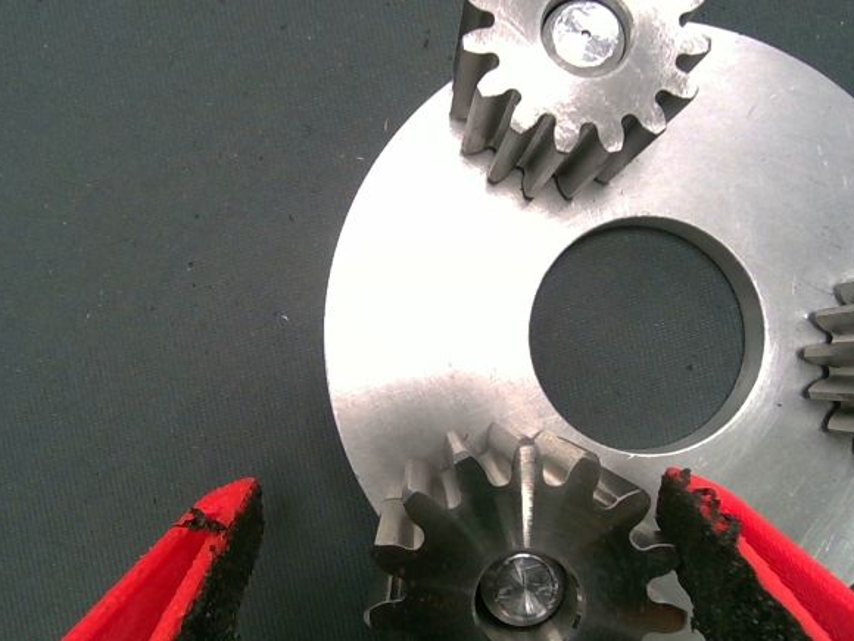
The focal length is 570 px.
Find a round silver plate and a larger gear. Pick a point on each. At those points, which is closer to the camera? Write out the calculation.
Round silver plate: pixel (421, 339), depth ≈ 12.4 cm
Larger gear: pixel (520, 566), depth ≈ 8.9 cm
Comparison: 8.9 < 12.4
Answer: larger gear
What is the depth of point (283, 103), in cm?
13.2
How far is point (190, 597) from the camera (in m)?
0.071
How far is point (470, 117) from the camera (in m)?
0.108
